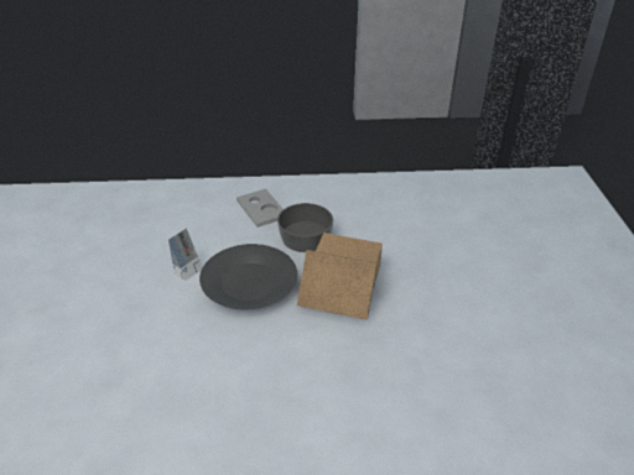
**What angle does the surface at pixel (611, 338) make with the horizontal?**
0°

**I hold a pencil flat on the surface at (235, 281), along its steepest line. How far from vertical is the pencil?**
90°

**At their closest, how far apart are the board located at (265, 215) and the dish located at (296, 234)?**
2.1 cm

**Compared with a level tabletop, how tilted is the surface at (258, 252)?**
24°

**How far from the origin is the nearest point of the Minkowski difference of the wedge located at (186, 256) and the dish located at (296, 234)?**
15.0 cm

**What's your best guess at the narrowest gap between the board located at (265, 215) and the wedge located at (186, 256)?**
14.4 cm

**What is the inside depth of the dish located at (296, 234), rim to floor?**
3.7 cm

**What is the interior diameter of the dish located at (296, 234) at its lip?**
9.6 cm

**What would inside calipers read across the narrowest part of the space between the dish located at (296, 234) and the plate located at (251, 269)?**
2.5 cm

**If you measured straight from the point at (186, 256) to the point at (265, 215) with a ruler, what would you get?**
19.6 cm

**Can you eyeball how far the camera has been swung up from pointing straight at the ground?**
51°

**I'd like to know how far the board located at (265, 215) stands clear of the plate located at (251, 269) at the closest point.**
7.1 cm

